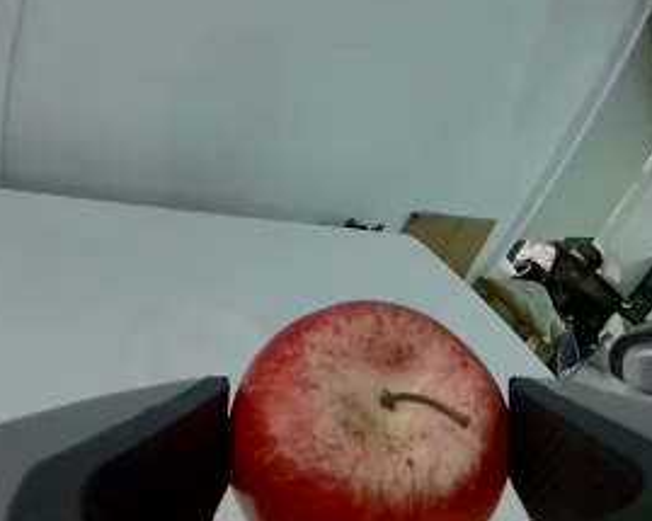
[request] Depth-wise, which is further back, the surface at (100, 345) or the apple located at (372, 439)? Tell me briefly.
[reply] It's the surface at (100, 345).
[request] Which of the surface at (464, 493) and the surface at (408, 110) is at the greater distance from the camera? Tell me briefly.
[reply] The surface at (408, 110).
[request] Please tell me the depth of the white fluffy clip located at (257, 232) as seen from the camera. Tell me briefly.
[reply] This image doesn't seem to have a white fluffy clip in it.
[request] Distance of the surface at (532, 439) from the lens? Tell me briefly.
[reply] Roughly 7.2 cm from the viewpoint.
